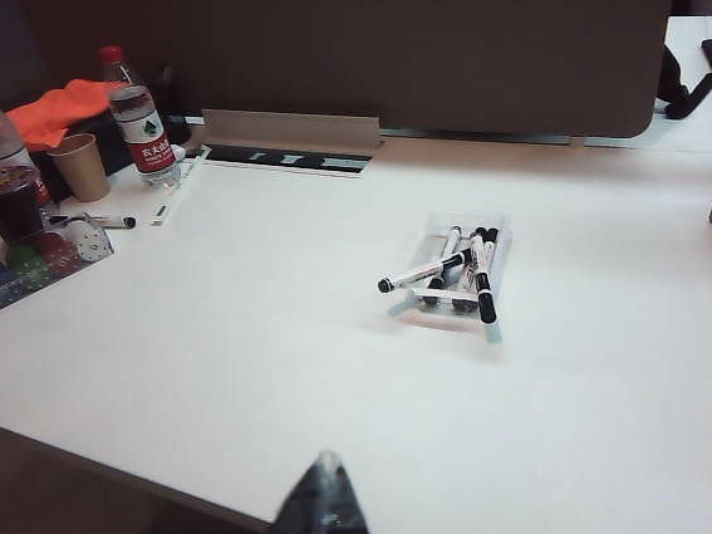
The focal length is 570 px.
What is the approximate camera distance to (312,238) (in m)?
0.789

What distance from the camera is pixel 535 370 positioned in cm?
54.4

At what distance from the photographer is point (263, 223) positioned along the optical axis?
0.839 metres

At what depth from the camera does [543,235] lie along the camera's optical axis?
71.5 cm

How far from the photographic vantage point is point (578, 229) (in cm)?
71.5

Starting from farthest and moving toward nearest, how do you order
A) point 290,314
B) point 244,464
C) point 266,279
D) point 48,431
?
1. point 266,279
2. point 290,314
3. point 48,431
4. point 244,464

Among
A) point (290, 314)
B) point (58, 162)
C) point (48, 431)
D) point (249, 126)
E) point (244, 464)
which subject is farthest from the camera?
point (249, 126)

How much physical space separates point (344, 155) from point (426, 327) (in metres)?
0.465

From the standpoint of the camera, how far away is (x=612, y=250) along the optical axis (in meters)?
0.672

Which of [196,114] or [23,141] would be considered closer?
[23,141]

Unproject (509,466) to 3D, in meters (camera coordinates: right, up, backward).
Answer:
(0.126, -0.164, -0.467)

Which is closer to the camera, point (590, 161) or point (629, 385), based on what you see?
point (629, 385)

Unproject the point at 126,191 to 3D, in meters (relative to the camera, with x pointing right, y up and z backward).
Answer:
(-0.386, 0.127, -0.981)

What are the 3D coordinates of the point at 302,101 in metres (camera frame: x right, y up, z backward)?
(-0.097, 0.297, -1.026)

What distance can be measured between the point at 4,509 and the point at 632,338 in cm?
148.7

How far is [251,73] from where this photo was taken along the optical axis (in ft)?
3.375

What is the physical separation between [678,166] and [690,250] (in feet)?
0.684

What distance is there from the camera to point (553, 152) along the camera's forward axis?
2.914 ft

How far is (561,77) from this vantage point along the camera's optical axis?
2.688 ft

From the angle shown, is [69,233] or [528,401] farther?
[69,233]

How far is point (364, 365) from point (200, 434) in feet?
0.551

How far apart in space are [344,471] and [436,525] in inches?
3.43

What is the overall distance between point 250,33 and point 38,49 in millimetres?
522
